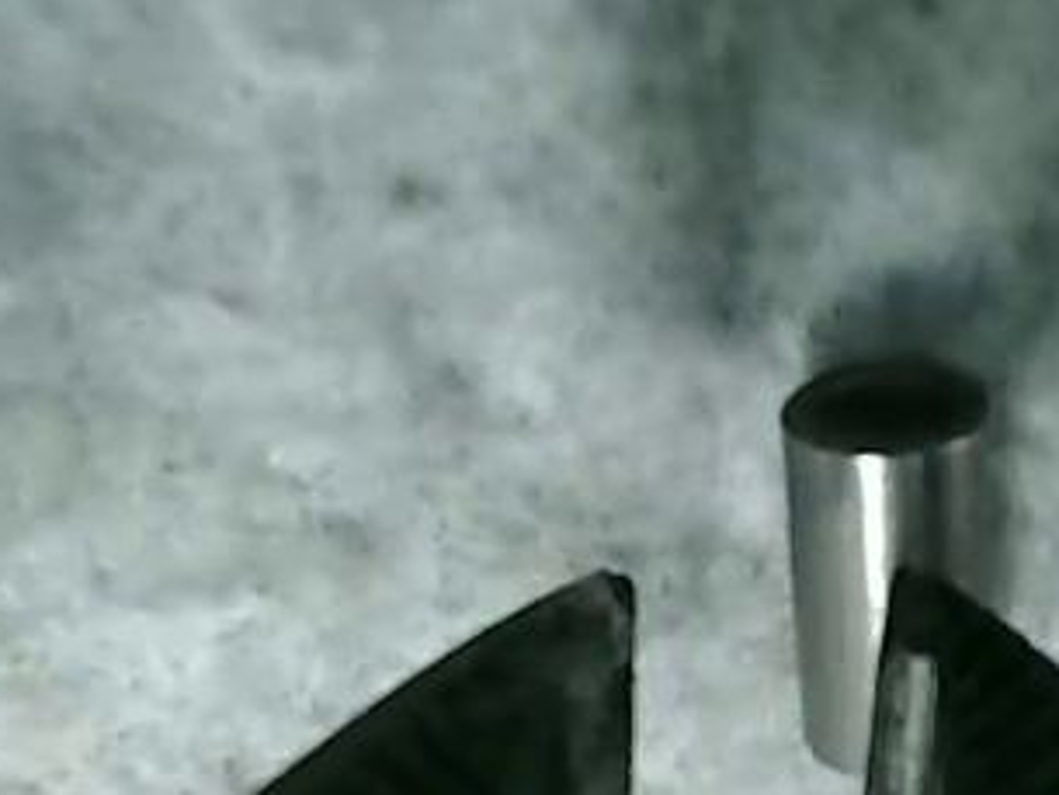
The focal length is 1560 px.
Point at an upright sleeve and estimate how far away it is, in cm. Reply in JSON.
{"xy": [883, 519], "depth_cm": 13.3}
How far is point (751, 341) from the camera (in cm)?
13.8
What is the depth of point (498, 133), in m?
0.129
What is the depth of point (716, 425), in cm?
14.0
